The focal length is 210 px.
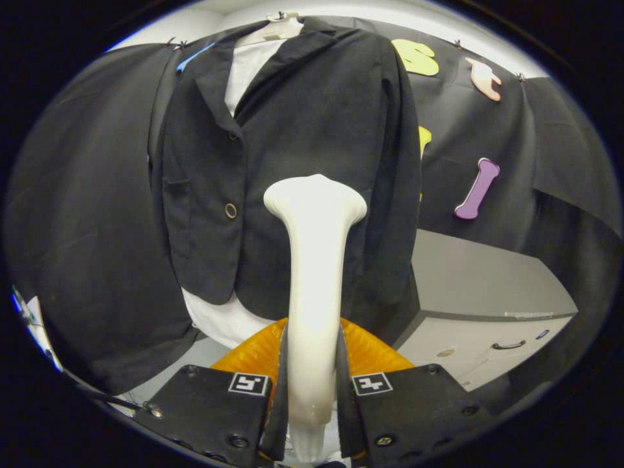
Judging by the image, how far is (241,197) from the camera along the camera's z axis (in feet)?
0.888

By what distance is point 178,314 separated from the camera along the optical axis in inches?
40.55

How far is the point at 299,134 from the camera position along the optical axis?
0.236 metres

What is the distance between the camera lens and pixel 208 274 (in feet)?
1.045

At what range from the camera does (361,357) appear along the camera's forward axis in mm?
86

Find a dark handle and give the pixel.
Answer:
[509, 345]

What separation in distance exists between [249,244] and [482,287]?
1.233ft

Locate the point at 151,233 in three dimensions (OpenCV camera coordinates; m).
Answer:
(-0.800, -0.007, 0.817)

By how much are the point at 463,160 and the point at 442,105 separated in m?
0.245

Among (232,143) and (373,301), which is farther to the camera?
(373,301)

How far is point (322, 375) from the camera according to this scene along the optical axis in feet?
0.297

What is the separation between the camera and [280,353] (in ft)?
0.300

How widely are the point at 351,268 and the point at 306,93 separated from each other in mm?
281

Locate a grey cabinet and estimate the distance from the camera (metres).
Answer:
[480, 286], 0.242 metres

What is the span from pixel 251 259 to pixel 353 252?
147mm

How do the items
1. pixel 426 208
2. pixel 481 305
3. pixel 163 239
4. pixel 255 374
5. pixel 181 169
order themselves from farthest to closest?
1. pixel 426 208
2. pixel 163 239
3. pixel 181 169
4. pixel 481 305
5. pixel 255 374

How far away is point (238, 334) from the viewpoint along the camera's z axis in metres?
0.372

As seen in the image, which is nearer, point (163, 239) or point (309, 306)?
point (309, 306)

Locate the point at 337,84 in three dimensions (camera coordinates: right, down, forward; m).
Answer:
(0.031, -0.224, 0.202)
